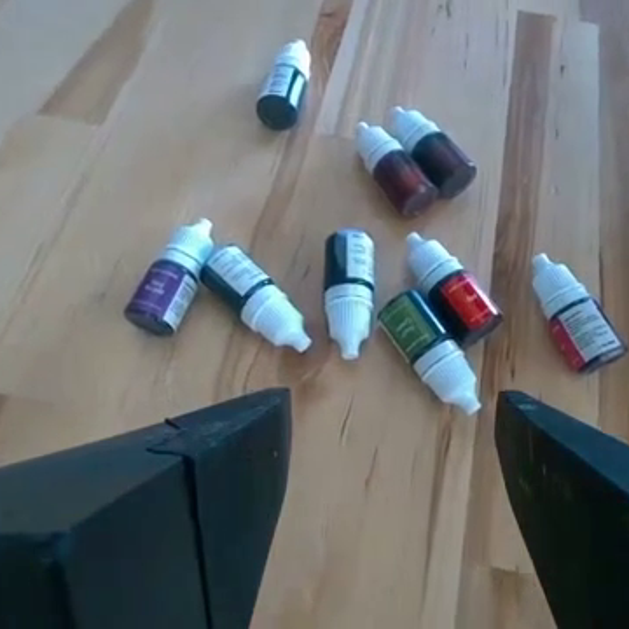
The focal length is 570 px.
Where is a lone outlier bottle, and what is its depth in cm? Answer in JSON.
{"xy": [282, 84], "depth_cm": 24.8}
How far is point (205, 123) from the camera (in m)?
0.259
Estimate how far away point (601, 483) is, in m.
0.069
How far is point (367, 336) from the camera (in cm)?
21.5
